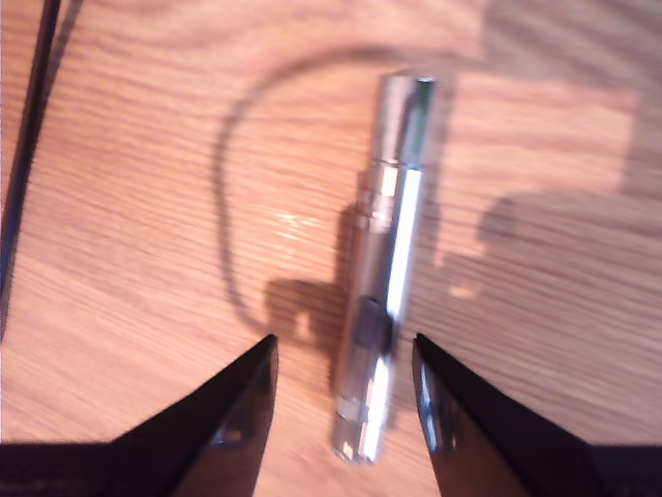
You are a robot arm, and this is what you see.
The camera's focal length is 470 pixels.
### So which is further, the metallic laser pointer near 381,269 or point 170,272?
point 170,272

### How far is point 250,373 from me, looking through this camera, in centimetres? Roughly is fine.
about 11 centimetres

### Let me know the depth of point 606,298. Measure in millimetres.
about 129 millimetres

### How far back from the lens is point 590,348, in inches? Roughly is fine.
about 5 inches

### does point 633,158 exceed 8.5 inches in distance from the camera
no

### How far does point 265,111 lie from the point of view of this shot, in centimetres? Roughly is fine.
about 14 centimetres

